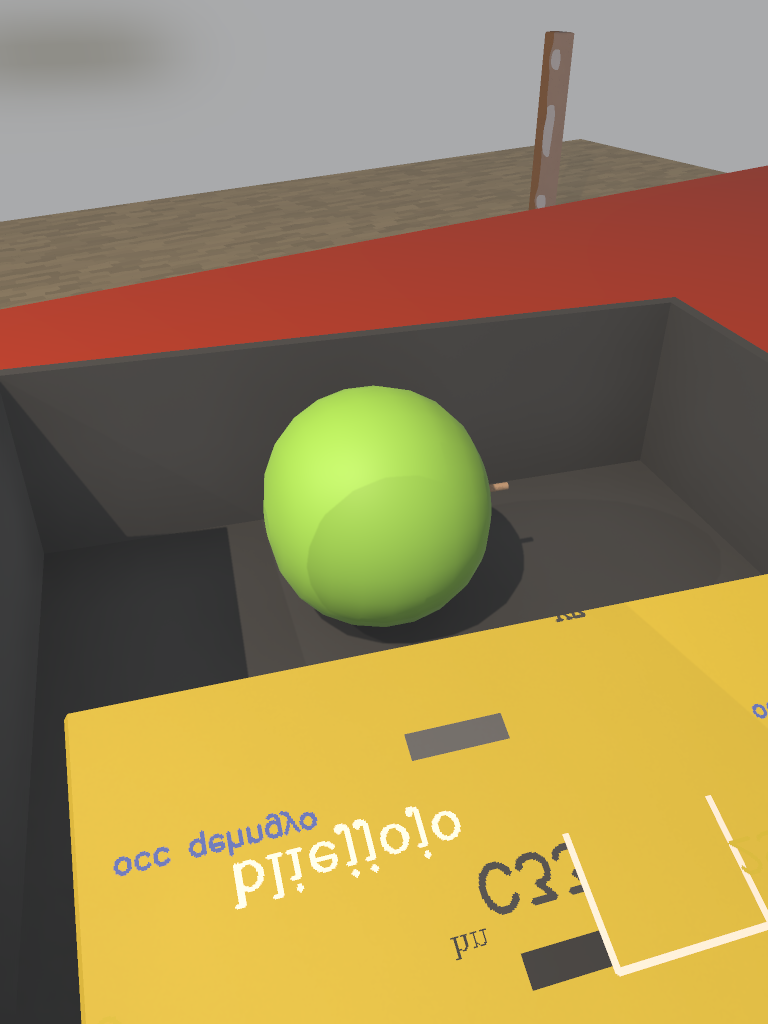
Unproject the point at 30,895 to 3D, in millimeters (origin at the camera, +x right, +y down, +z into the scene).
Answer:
(-85, 92, 205)

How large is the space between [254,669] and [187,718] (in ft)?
0.336

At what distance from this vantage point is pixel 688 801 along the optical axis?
0.167m

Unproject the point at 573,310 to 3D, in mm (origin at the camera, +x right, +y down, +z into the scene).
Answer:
(73, -78, 330)

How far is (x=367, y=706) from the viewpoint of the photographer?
0.172m

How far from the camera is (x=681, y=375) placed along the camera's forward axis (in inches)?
13.33

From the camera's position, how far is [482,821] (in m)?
0.160

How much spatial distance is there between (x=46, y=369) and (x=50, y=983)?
183 millimetres

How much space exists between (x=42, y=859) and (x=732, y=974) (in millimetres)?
159

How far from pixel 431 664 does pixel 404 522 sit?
2.64 inches

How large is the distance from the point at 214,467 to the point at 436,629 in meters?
0.104

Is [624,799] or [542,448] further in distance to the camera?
[542,448]

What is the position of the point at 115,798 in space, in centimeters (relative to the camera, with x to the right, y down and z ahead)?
(-4.9, 5.2, 15.6)

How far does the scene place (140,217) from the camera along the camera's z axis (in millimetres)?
4093

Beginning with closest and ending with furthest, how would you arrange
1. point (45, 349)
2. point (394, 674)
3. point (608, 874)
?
1. point (608, 874)
2. point (394, 674)
3. point (45, 349)

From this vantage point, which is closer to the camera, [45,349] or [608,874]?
[608,874]

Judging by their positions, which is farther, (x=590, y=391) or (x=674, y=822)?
(x=590, y=391)

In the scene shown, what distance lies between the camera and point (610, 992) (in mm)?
145

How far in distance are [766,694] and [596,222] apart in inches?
23.61

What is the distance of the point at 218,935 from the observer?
0.144 m

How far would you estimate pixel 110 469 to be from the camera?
12.14 inches

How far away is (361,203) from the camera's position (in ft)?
14.180

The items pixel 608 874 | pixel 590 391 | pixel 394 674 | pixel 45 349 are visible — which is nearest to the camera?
pixel 608 874
